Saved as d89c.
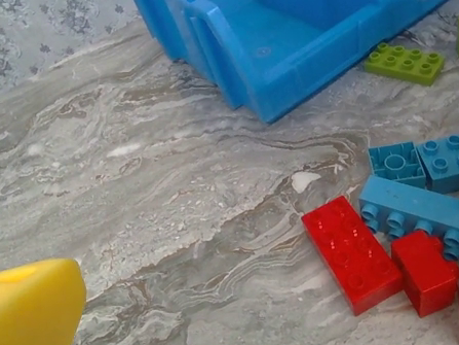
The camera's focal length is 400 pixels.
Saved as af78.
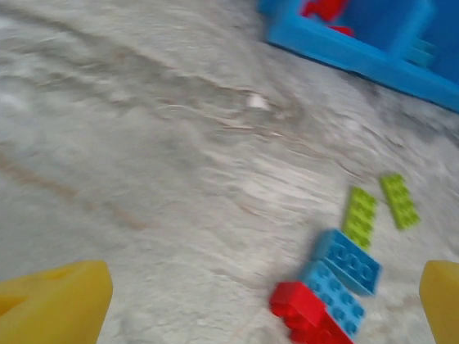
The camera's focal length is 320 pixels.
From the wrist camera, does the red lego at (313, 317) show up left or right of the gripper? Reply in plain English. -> Confirmed: right.
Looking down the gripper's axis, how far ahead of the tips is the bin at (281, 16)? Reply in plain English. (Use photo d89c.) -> About 16.6 in, forward only.
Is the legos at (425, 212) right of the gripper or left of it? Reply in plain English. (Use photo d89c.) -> Right, I think.
